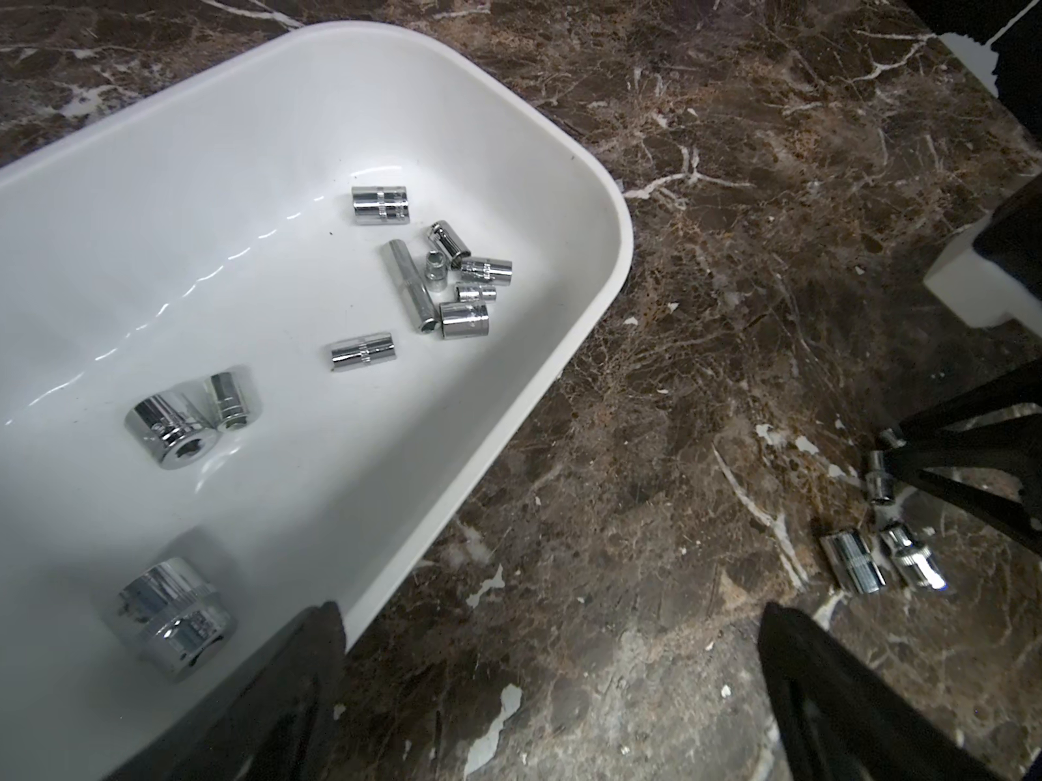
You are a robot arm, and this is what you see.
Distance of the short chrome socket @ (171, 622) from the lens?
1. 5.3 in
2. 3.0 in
1
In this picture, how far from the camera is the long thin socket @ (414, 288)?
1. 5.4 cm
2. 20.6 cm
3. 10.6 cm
2
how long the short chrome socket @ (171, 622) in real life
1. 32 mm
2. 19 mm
1
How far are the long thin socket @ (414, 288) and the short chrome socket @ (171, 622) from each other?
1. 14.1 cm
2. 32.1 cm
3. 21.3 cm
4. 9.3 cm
1
